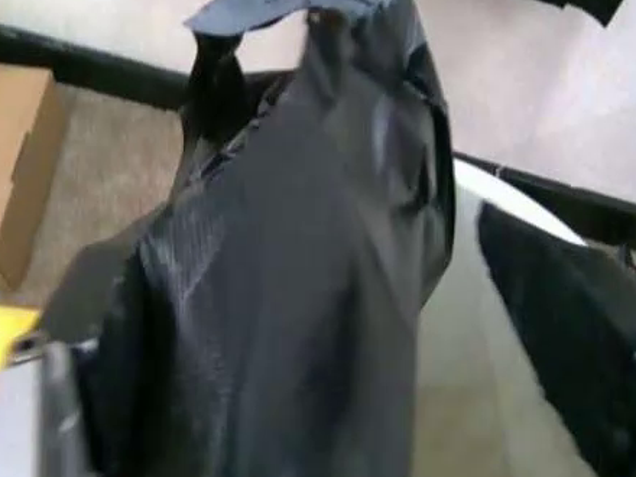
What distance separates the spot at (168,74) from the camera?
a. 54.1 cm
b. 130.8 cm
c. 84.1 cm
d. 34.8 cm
a
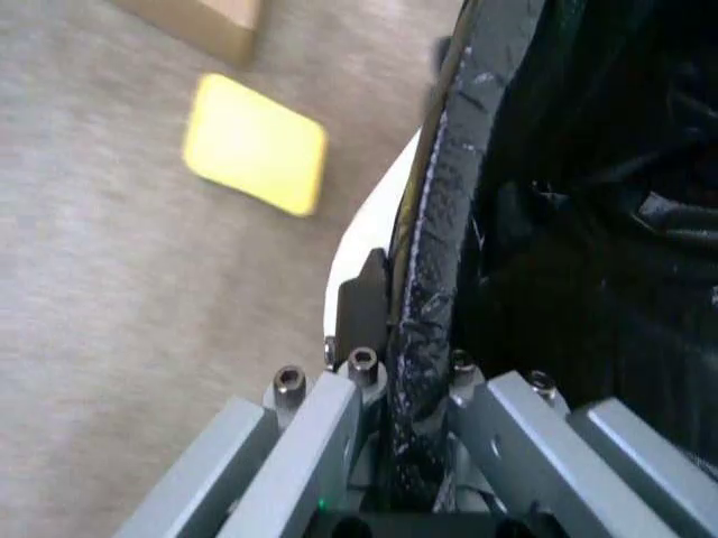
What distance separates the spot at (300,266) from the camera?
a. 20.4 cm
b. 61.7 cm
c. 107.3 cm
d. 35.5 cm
d
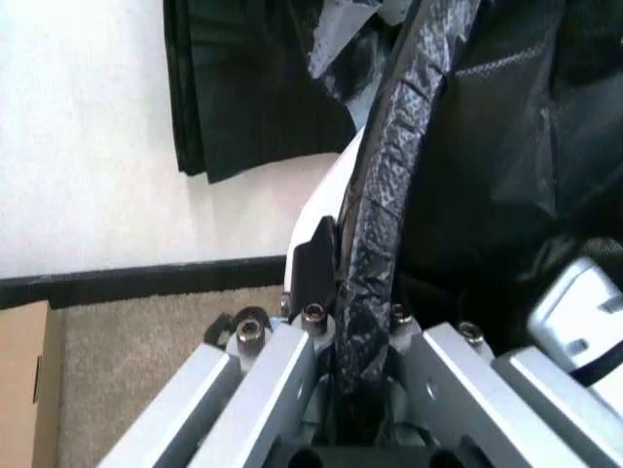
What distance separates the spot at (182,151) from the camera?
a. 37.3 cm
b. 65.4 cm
a
